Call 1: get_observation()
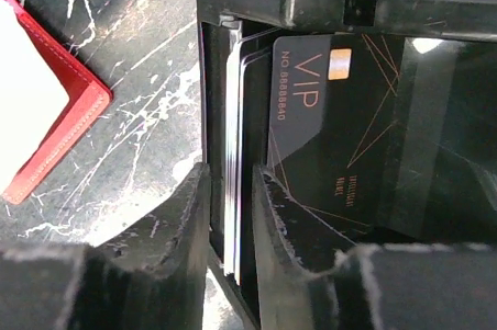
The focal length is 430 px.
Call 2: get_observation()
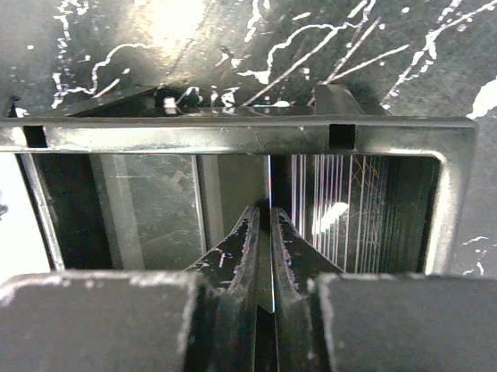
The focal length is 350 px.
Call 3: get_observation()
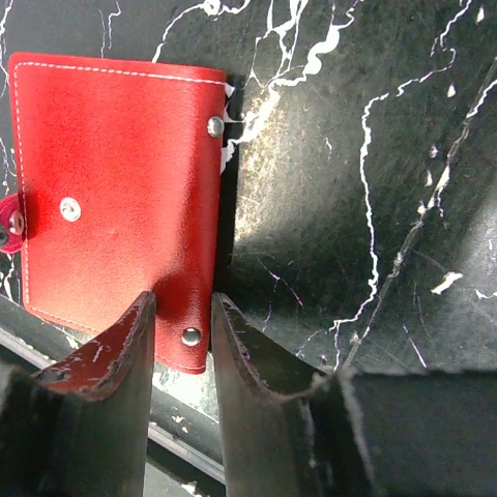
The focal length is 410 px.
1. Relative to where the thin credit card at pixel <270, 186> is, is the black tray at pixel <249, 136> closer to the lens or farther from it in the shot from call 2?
closer
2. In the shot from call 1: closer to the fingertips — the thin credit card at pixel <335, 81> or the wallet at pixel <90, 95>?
the thin credit card
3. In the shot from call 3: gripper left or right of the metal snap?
right
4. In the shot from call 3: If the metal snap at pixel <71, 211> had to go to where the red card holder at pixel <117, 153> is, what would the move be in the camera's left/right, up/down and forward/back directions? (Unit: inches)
right: 0.8 inches, up: 0.7 inches and back: 0.6 inches
